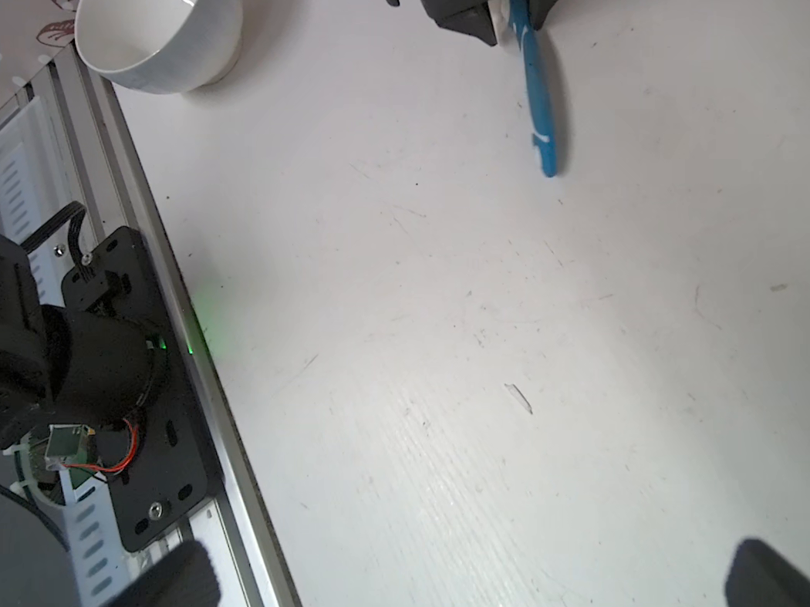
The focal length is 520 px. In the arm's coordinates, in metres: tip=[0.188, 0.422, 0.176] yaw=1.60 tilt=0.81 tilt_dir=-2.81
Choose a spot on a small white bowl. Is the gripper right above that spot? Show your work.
Small white bowl: pixel (160, 14)
Going straight down, the gripper lands at: (576, 491)
Gap right in the picture ≈ -0.286 m
Gap up in the picture ≈ 0.303 m
Picture right, in the arm's axes = (cos(yaw), sin(yaw)) = (cos(1.60), sin(1.60)) = (-0.029, 1.000)
Picture up, in the arm's axes = (-sin(yaw), cos(yaw)) = (-1.000, -0.029)
Move = gap right × picture right + gap up × picture up = -0.286 × (-0.029, 1.000) + 0.303 × (-1.000, -0.029) = (-0.295, -0.295) m
Goal = tip + move = (0.188, 0.422) + (-0.295, -0.295) = (-0.107, 0.127) m
Length of the move = √((-0.295)² + (-0.295)²) = 0.417 m
Lined up (within 0.02 m)? 0.417 ≥ 0.02, so no
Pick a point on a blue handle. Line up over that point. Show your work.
Blue handle: pixel (541, 107)
Going straight down, the gripper lands at: (576, 491)
Gap right in the picture ≈ -0.008 m
Gap up in the picture ≈ 0.186 m
Picture right, in the arm's axes = (cos(yaw), sin(yaw)) = (cos(1.60), sin(1.60)) = (-0.029, 1.000)
Picture up, in the arm's axes = (-sin(yaw), cos(yaw)) = (-1.000, -0.029)
Move = gap right × picture right + gap up × picture up = -0.008 × (-0.029, 1.000) + 0.186 × (-1.000, -0.029) = (-0.186, -0.013) m
Goal = tip + move = (0.188, 0.422) + (-0.186, -0.013) = (0.002, 0.409) m
Length of the move = √((-0.186)² + (-0.013)²) = 0.186 m
Lined up to begin with (within 0.02 m)? 0.186 ≥ 0.02, so no
